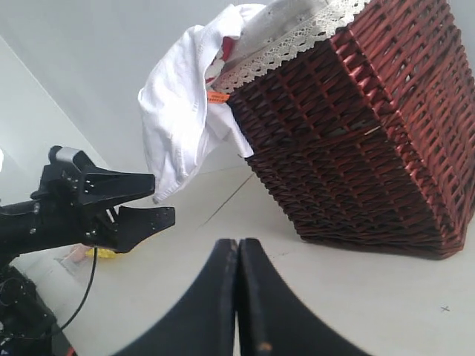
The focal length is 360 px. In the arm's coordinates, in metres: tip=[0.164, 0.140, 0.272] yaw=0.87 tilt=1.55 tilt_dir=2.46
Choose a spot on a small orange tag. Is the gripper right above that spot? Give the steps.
Small orange tag: pixel (217, 98)
Where the gripper would land: below the image
Error right in the image ≈ -0.037 m
Error up in the image ≈ 0.415 m
Image right, in the arm's axes = (cos(yaw), sin(yaw)) = (cos(0.87), sin(0.87)) = (0.645, 0.764)
Image up, in the arm's axes = (-sin(yaw), cos(yaw)) = (-0.764, 0.645)
Move = error right × image right + error up × image up = -0.037 × (0.645, 0.764) + 0.415 × (-0.764, 0.645) = (-0.341, 0.239) m
New position = tip + move = (0.164, 0.140) + (-0.341, 0.239) = (-0.177, 0.379) m
Length of the move = √((-0.341)² + 0.239²) = 0.416 m
Lined up (within 0.02 m)? 0.416 ≥ 0.02, so no
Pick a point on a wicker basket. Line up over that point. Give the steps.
Wicker basket: pixel (358, 129)
Where the gripper would land: below the image
Error right in the image ≈ 0.092 m
Error up in the image ≈ 0.305 m
Image right, in the arm's axes = (cos(yaw), sin(yaw)) = (cos(0.87), sin(0.87)) = (0.645, 0.764)
Image up, in the arm's axes = (-sin(yaw), cos(yaw)) = (-0.764, 0.645)
Move = error right × image right + error up × image up = 0.092 × (0.645, 0.764) + 0.305 × (-0.764, 0.645) = (-0.174, 0.267) m
New position = tip + move = (0.164, 0.140) + (-0.174, 0.267) = (-0.010, 0.407) m
Length of the move = √((-0.174)² + 0.267²) = 0.319 m
Already lined up (within 0.02 m)? 0.319 ≥ 0.02, so no
